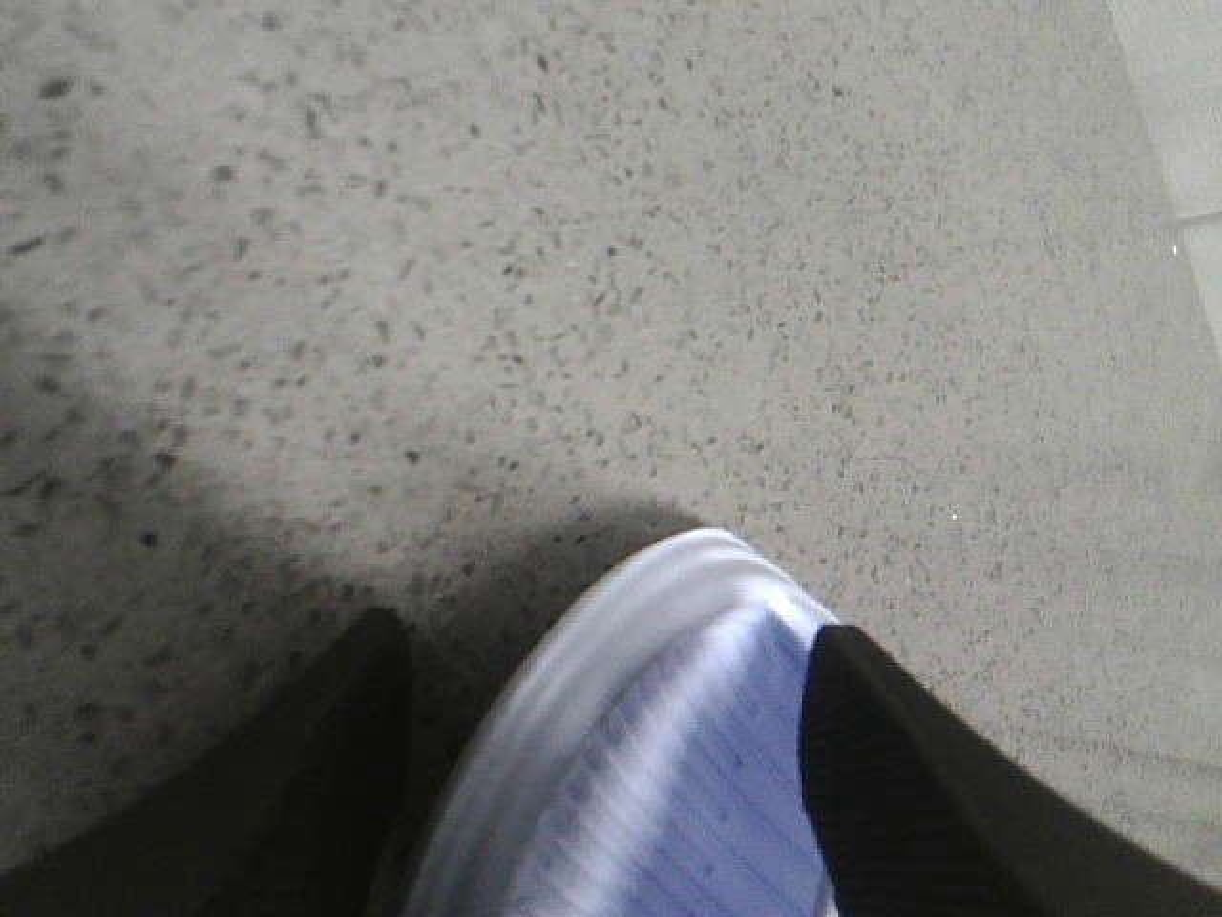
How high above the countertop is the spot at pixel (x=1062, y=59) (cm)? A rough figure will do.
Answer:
It's 0 centimeters up.
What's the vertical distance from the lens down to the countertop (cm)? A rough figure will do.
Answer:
The camera is at 11 centimeters.
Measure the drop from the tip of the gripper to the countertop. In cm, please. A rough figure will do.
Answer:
The drop is 3 centimeters.
